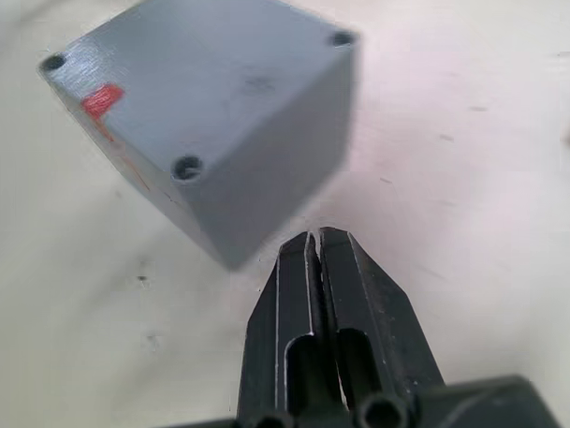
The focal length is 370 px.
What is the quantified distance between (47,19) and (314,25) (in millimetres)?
166

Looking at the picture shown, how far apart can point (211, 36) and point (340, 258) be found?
0.231 feet

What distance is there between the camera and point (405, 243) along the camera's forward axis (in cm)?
12.9

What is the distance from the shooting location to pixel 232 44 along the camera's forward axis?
0.100 meters

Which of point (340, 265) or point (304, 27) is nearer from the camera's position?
point (340, 265)

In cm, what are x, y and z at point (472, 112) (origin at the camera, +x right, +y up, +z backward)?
(8.2, 4.4, -15.9)

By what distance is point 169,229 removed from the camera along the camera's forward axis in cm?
13.4

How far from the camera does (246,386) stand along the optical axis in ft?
0.199

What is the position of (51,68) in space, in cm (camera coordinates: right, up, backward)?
(-6.4, 4.0, -10.1)

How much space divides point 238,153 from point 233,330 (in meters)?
0.061

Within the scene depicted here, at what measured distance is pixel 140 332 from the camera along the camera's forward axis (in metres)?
0.117

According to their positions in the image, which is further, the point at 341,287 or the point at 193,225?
the point at 193,225

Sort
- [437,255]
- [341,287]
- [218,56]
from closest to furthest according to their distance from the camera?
[341,287]
[218,56]
[437,255]

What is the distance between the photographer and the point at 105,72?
101 millimetres

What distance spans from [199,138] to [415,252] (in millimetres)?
83

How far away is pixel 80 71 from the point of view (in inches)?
4.01

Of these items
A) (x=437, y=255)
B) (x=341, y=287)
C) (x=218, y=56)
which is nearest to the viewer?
(x=341, y=287)

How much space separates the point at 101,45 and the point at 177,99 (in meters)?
0.035

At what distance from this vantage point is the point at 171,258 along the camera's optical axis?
128 mm

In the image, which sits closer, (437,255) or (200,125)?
(200,125)

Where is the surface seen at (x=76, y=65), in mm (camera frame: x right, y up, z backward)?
(-58, 42, -103)

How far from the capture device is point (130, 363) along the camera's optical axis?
11.3 centimetres

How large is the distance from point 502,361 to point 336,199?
0.075m
